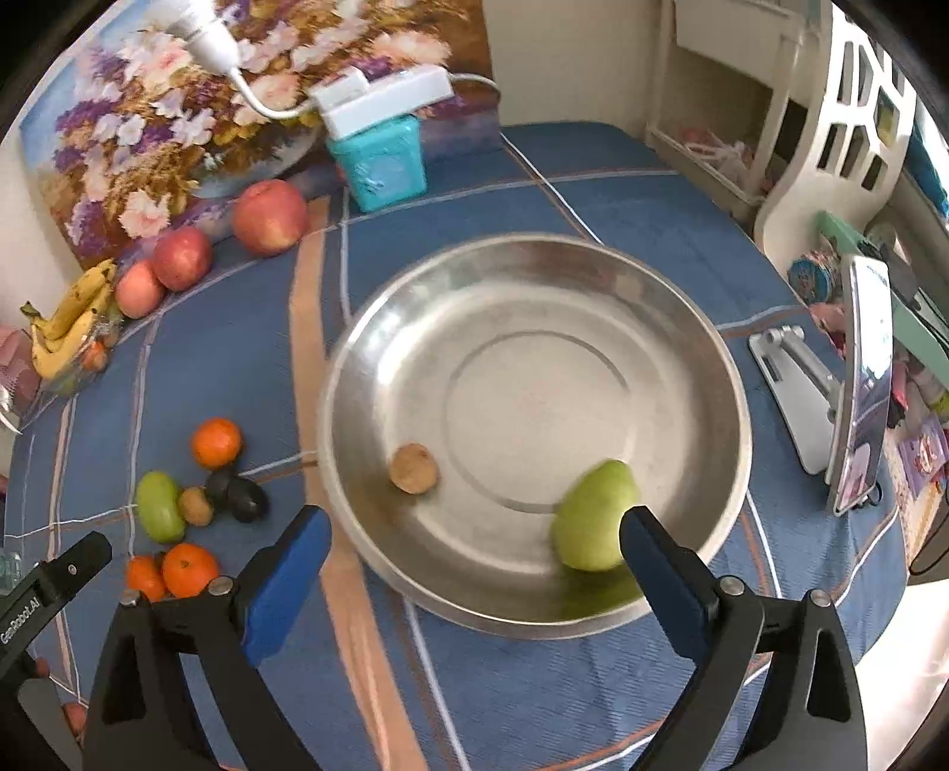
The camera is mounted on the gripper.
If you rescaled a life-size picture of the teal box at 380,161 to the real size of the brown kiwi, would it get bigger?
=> no
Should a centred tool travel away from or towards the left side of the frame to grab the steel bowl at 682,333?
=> away from
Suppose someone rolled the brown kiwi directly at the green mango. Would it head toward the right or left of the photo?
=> right
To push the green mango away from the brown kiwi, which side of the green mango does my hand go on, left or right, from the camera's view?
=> left
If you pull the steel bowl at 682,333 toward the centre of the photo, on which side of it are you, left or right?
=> left
